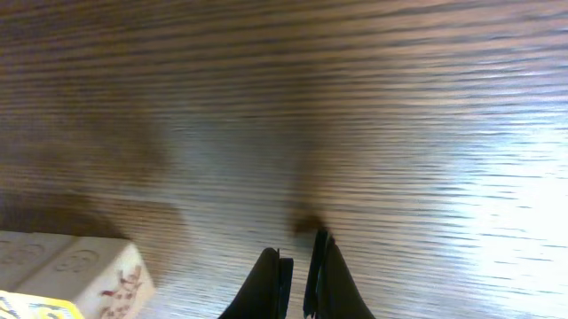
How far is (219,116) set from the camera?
0.09m

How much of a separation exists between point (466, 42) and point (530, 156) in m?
0.03

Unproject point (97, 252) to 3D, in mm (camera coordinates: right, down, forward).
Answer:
(-77, 39, 120)

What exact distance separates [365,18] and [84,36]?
0.08 metres

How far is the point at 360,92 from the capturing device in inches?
2.94

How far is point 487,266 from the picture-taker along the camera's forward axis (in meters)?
0.09

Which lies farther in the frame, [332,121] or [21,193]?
[21,193]

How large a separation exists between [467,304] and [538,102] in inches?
2.70

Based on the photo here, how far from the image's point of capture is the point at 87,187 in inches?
4.61

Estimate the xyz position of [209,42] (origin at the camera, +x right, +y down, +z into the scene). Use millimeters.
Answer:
(-20, -32, 79)

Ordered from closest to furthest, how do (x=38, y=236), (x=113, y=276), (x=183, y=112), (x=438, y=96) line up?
1. (x=438, y=96)
2. (x=183, y=112)
3. (x=113, y=276)
4. (x=38, y=236)

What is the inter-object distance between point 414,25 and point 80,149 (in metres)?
0.12

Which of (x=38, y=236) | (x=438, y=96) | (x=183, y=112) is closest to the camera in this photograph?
(x=438, y=96)

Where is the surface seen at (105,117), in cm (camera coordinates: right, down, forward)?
(-6.1, -1.4, 9.9)

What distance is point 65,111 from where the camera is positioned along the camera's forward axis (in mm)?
102

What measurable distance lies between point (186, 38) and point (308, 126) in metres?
0.04

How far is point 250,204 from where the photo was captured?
0.10 metres

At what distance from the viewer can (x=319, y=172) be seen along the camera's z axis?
8.8 cm

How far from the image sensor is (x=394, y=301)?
0.10m

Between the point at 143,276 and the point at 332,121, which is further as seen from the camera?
the point at 143,276

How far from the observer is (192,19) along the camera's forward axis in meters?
0.08

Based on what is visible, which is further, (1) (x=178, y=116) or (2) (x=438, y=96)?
(1) (x=178, y=116)

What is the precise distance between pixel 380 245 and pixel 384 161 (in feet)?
0.10
